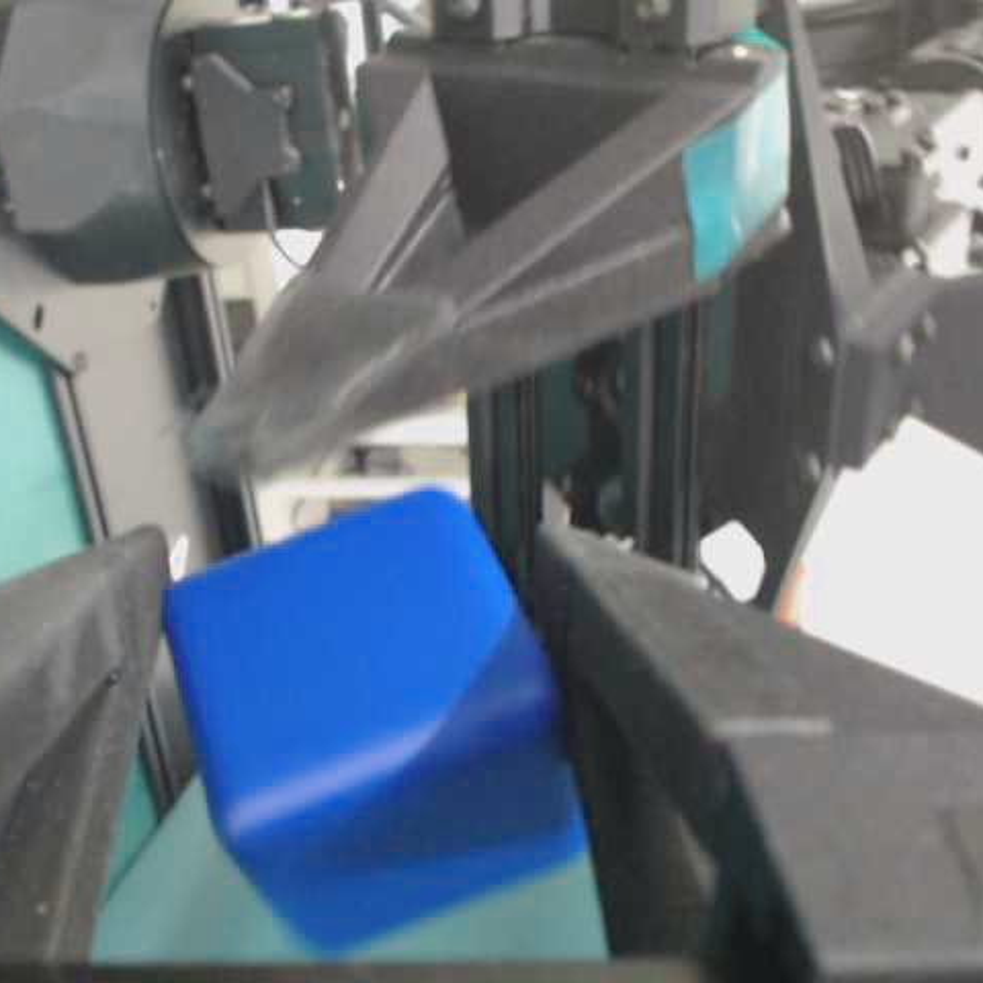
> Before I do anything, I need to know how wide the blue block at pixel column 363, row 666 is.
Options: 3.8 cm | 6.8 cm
3.8 cm
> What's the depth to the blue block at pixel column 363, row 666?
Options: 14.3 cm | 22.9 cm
14.3 cm
